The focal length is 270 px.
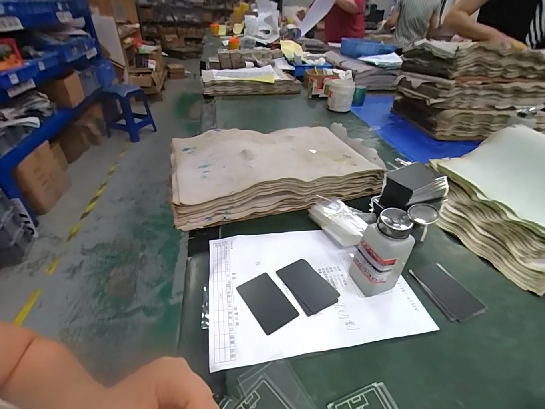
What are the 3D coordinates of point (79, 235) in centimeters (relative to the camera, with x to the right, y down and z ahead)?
(-109.1, 17.3, 150.6)

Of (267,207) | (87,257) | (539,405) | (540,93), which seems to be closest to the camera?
(539,405)

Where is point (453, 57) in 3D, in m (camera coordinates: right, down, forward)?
(0.568, -0.462, 0.836)

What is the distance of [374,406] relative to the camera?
0.271 metres

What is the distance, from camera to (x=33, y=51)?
158.9 centimetres

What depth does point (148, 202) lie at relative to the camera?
1.793 meters

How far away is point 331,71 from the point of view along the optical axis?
1.498m

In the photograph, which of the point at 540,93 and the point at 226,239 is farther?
the point at 540,93

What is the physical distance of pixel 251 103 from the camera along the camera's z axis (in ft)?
3.696

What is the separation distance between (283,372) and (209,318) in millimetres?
113

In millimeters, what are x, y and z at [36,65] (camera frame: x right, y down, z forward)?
(-1367, -808, 1544)

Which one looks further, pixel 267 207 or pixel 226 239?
pixel 267 207

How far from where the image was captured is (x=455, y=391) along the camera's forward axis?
11.65 inches

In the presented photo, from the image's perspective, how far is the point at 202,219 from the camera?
18.59 inches

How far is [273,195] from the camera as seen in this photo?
1.655 ft

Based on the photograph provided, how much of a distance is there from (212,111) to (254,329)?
0.868m

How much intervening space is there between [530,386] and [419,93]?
0.901m

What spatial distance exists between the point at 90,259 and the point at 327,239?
1383 millimetres

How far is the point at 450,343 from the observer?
1.109ft

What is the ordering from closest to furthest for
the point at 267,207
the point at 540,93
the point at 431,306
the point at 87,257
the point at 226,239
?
the point at 431,306 < the point at 226,239 < the point at 267,207 < the point at 540,93 < the point at 87,257

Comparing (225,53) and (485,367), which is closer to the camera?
(485,367)

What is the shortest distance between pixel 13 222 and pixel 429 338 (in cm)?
173.9

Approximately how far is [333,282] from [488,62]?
0.923 meters
